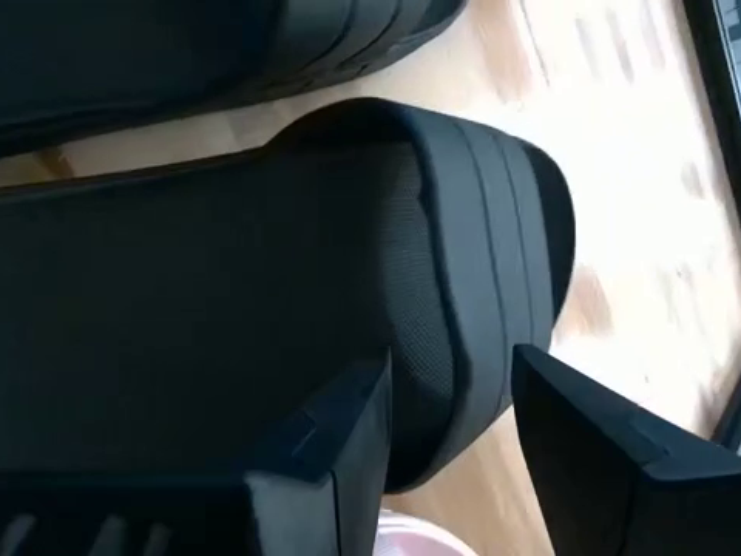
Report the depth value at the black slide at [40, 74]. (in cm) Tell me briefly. Somewhere near 10.4cm.
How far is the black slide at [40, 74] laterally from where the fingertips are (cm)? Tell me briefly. 8.8cm left or so.
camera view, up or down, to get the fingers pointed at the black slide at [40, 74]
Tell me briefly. Up.
